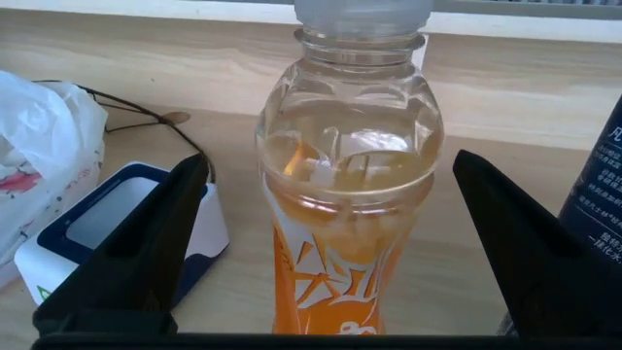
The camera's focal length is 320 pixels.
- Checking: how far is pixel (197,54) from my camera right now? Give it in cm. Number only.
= 46.6
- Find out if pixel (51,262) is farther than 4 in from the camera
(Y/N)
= Y
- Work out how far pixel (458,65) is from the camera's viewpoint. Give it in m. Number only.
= 0.379
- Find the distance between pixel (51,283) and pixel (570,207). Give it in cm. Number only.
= 29.2
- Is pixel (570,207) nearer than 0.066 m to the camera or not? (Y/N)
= N
